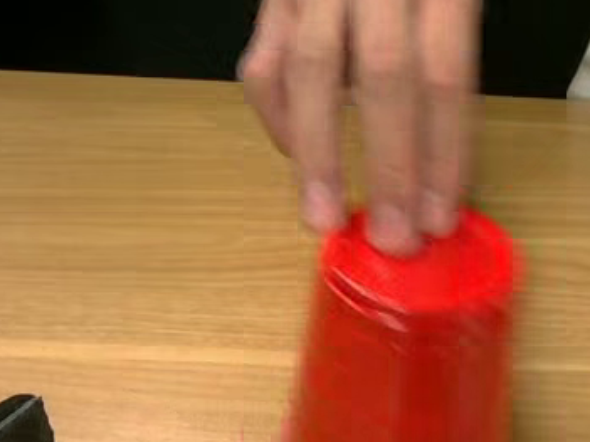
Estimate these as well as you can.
Query: Is the spot at pixel [236, 251] set back farther from the camera than the spot at pixel [263, 331]? Return a boolean.
Result: True
Query: What's the range from the camera to the spot at pixel [205, 342] in inches?
Result: About 13 in.
Query: The spot at pixel [389, 46] and the spot at pixel [19, 288]: which is further from the camera?
Result: The spot at pixel [19, 288].
Query: The spot at pixel [365, 321] and the spot at pixel [273, 226]: which one is nearer to the camera?
Result: The spot at pixel [365, 321].
Query: how far away is the spot at pixel [365, 321] from the spot at pixel [205, 342]
[inches]
Result: About 6 in.
Query: How far is the spot at pixel [389, 46] from the spot at pixel [273, 226] in inches?
Result: About 9 in.
